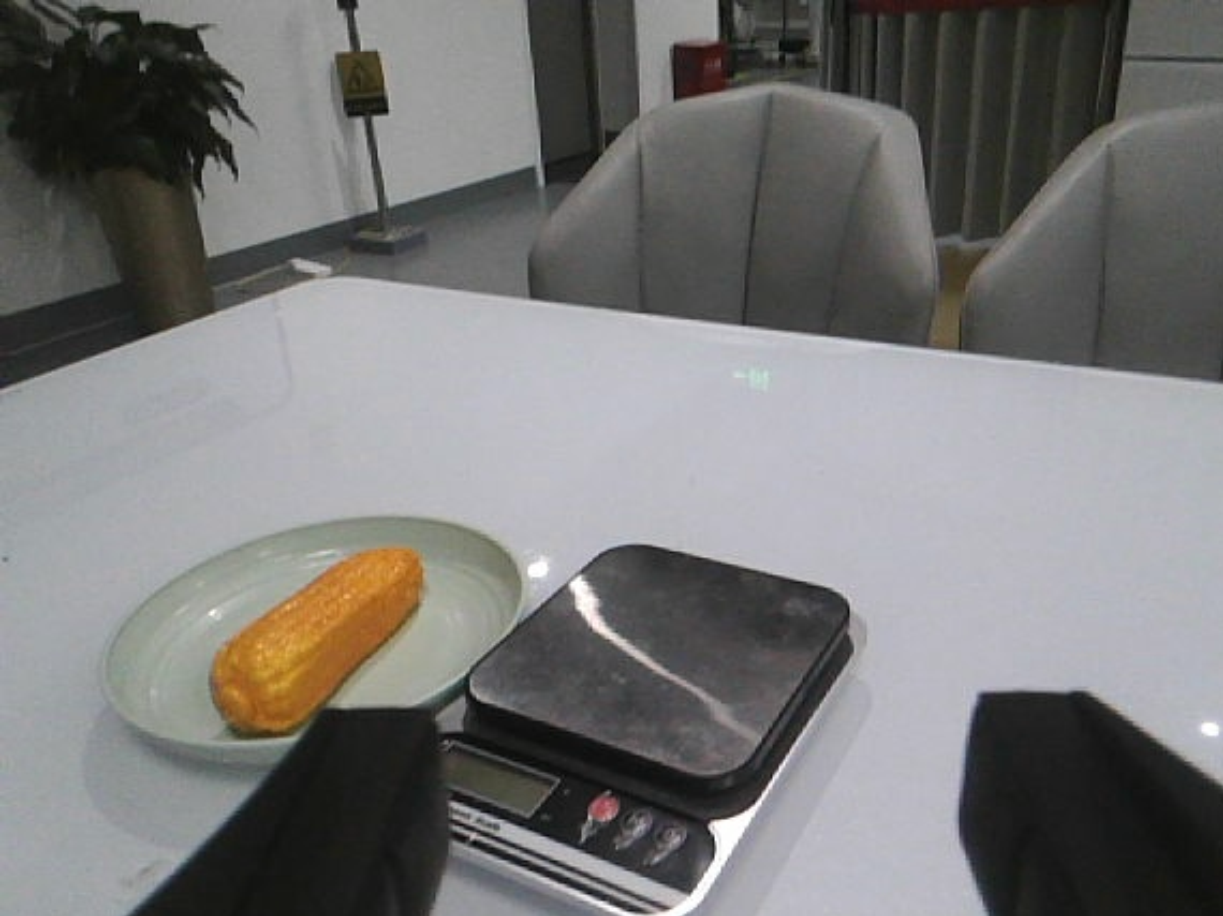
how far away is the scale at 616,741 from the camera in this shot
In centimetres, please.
~41.0 centimetres

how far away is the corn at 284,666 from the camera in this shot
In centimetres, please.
~46.3 centimetres

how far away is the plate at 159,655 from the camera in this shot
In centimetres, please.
~52.3 centimetres

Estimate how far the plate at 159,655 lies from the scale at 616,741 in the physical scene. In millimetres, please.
~258 millimetres

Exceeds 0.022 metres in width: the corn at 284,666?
yep

